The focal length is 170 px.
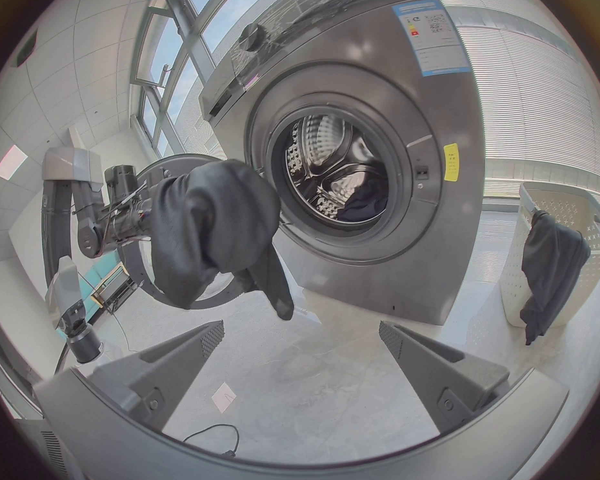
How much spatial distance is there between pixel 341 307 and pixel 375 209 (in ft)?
1.287

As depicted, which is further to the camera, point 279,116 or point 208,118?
point 208,118

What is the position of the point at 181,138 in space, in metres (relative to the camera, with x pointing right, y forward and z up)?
(-1.748, 1.903, 1.498)

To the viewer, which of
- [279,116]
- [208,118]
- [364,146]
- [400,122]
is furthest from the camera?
[364,146]

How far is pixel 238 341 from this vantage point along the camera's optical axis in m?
0.635

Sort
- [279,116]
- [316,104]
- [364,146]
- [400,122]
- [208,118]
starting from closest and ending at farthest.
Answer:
[400,122] < [316,104] < [279,116] < [208,118] < [364,146]

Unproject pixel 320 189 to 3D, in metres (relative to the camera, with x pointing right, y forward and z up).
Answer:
(0.088, 0.701, 0.219)

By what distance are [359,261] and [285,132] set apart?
1.170ft

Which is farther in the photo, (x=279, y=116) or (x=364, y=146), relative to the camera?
(x=364, y=146)

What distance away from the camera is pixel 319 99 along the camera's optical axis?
227 mm

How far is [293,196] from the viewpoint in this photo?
0.483 metres

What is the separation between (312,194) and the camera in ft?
2.182

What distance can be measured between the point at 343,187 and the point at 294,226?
28.9cm

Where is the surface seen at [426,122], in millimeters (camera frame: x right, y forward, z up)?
(171, 162, 158)

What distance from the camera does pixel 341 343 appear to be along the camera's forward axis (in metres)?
0.488

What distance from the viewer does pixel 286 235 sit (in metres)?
0.535

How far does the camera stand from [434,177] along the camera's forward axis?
20.2cm

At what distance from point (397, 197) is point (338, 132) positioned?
14.73 inches

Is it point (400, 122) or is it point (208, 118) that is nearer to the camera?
point (400, 122)

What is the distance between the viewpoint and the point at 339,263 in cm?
46.2

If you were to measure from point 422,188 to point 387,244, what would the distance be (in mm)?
145

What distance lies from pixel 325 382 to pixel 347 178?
693 millimetres

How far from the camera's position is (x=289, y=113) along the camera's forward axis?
0.880ft
